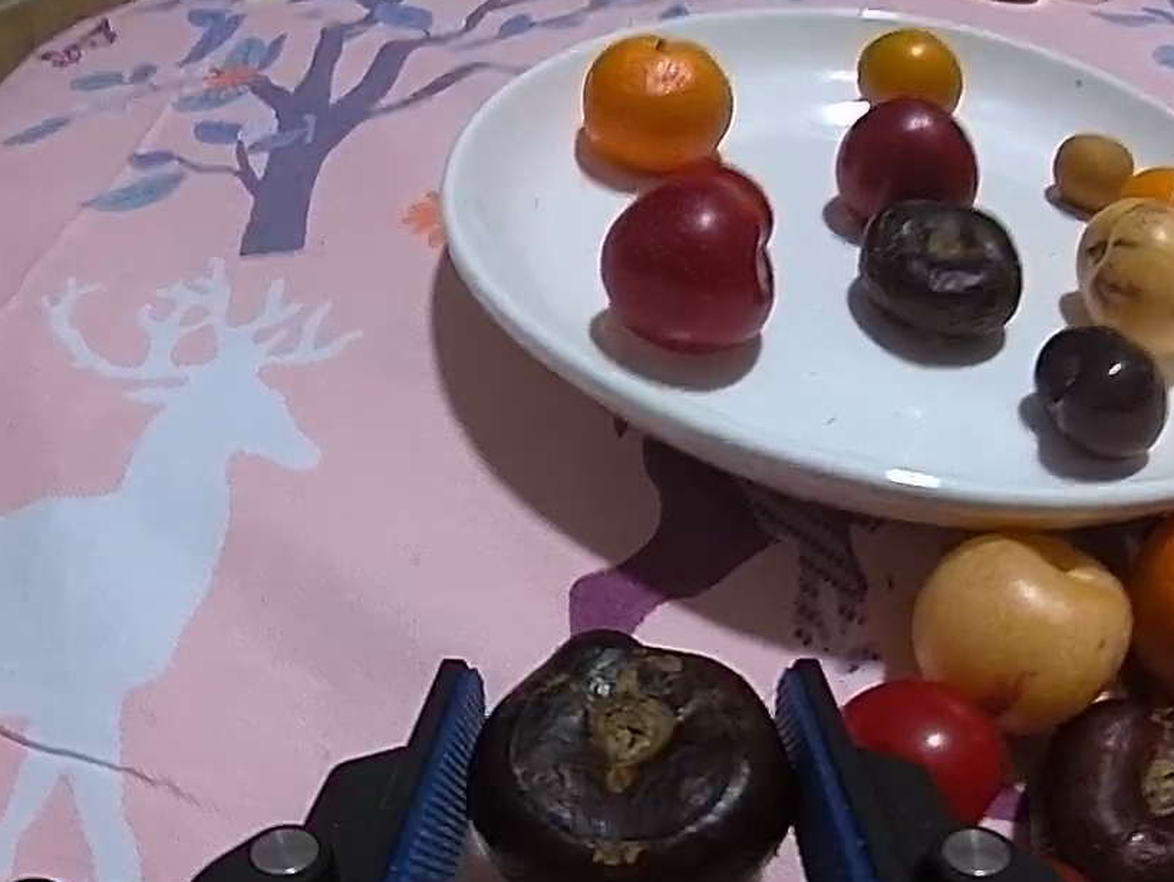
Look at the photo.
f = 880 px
Input: If I want to set a napkin beside the pale yellow fruit near (1150, 273) on the side away from the dark wrinkled fruit near (937, 273), which side of the pale yellow fruit near (1150, 273) is that in the image, right or left?
Output: Right.
Input: Ignoring the half of the frame that the dark wrinkled fruit near (937, 273) is missing from, which half remains to look at, left or right?
Output: Right.
Input: If the rule is 'grab the pale yellow fruit near (1150, 273) unless it is farther from the camera than the dark purple fruit near (633, 787)', should the pale yellow fruit near (1150, 273) be grabbed?
Output: No.
Input: Using screen coordinates where y increases downward, is the dy needed to move a cursor from the dark purple fruit near (633, 787) to the red plum positive or negative?
Output: Negative.
Input: If a strip of tape covers one side edge of the picture far enough to hide the pale yellow fruit near (1150, 273) but not the dark purple fruit near (633, 787), which edge is it on: left or right?
Output: Right.
